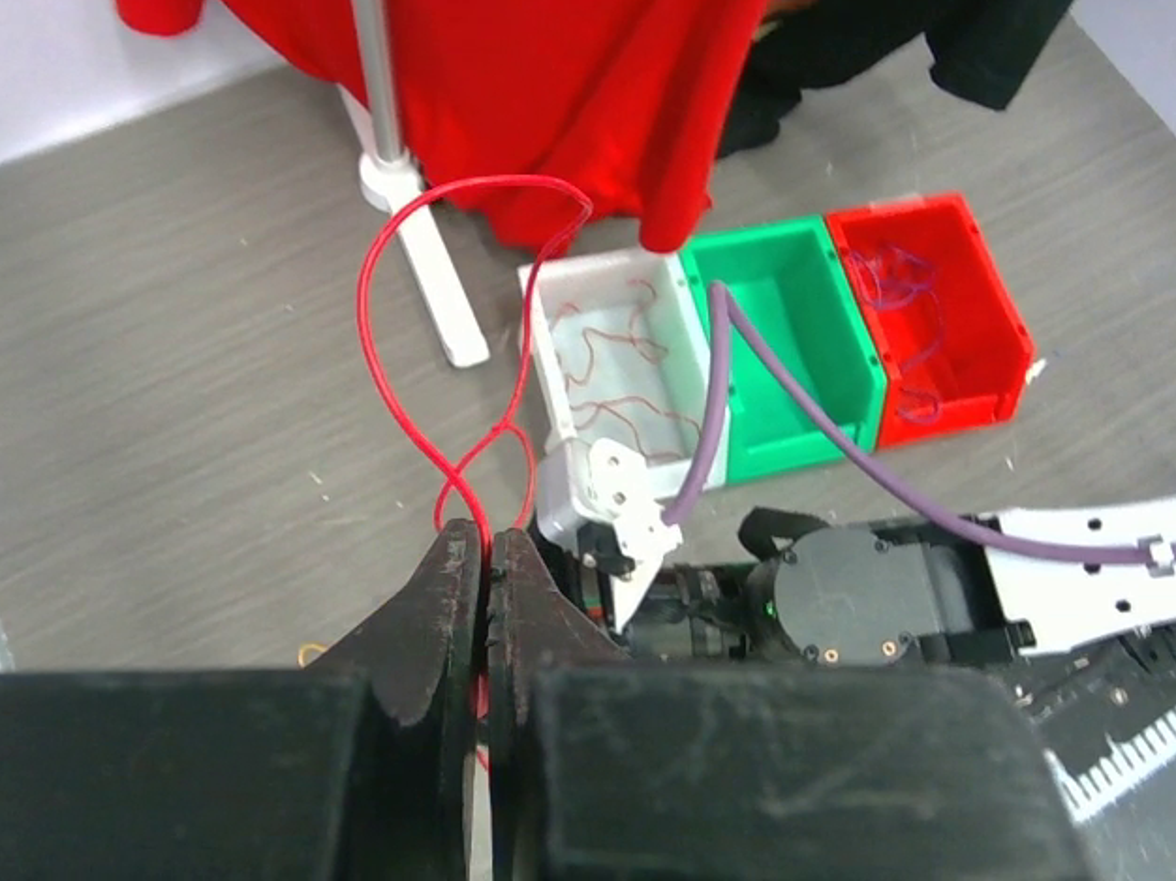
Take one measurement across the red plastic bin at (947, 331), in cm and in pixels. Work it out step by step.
Physical size ≈ 18.4 cm
Edge pixels: (910, 199), (963, 429)
Size in the image = √((963 - 910)² + (429 - 199)²) = 236 px
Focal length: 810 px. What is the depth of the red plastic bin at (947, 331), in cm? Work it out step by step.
Depth = focal length · physical size / size in the image = 810 · 18.4 / 236 = 63.2 cm
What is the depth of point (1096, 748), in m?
0.585
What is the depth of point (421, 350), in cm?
65.5
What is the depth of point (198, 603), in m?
0.586
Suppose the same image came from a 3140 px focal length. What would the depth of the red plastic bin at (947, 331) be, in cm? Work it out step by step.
Depth = focal length · physical size / size in the image = 3140 · 18.4 / 236 = 244.8 cm
